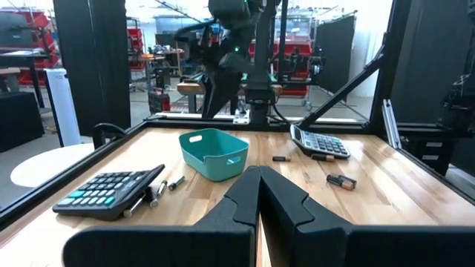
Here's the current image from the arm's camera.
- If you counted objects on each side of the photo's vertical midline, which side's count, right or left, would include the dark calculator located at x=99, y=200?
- left
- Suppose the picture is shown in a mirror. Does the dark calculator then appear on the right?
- yes
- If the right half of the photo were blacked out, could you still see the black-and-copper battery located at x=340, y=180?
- no
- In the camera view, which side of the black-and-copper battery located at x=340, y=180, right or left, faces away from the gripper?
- right
